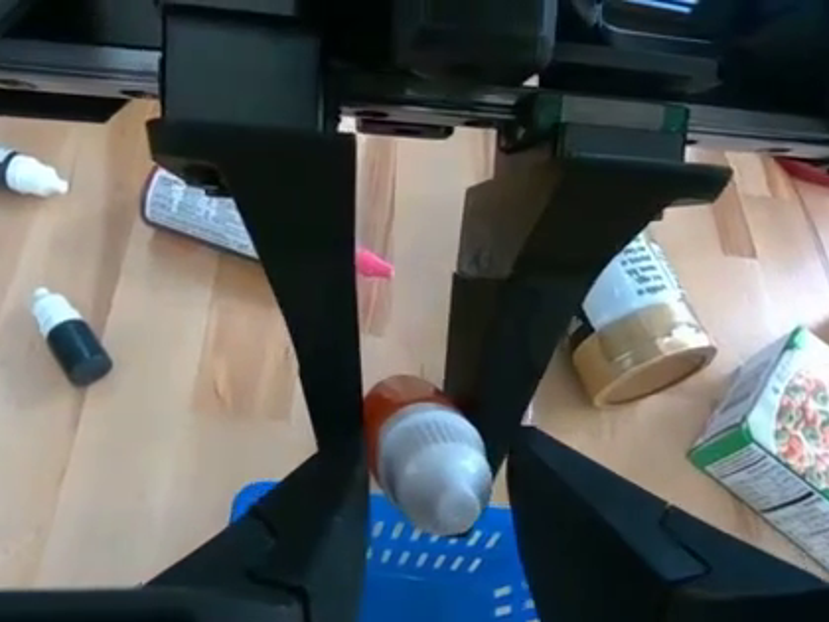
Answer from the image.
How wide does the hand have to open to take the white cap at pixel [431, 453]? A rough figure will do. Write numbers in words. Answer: two centimetres
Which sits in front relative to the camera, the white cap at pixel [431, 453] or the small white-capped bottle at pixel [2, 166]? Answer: the white cap
